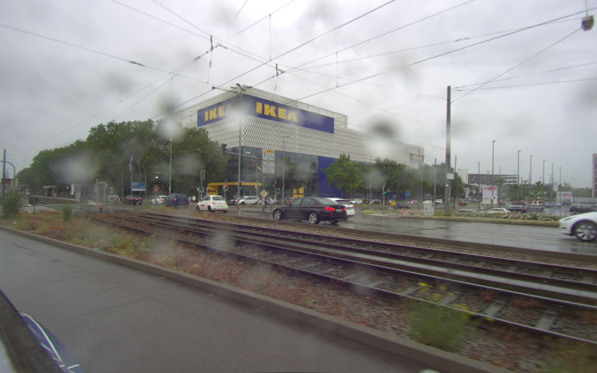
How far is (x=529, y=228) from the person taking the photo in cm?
2045

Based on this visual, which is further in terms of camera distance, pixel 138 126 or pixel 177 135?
pixel 138 126

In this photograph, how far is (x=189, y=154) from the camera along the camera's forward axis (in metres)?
70.6

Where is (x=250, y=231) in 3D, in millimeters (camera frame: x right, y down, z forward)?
(-2114, 2179, 15223)

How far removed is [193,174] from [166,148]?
1626cm

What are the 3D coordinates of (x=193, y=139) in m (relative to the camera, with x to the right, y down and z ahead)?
(-21.91, -9.74, 67.81)

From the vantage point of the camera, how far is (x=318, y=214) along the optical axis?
16126mm

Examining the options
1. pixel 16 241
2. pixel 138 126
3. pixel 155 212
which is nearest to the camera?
pixel 16 241

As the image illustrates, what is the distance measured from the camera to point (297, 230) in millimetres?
14826

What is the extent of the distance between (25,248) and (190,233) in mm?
5879

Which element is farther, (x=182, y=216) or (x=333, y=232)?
(x=182, y=216)

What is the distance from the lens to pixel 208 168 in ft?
236

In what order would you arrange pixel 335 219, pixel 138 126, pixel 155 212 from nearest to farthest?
1. pixel 335 219
2. pixel 155 212
3. pixel 138 126

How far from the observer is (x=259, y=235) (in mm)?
12599

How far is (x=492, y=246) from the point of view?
30.1 ft

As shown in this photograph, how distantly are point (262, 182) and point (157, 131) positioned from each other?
28.2m

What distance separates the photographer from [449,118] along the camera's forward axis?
28774 millimetres

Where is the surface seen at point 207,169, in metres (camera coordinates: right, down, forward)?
(-19.81, -3.49, 71.56)

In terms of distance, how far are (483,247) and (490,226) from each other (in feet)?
50.6

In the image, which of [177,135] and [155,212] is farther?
[177,135]

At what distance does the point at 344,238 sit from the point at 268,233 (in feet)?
12.5

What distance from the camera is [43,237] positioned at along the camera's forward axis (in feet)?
34.1

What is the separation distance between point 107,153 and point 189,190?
2473 cm
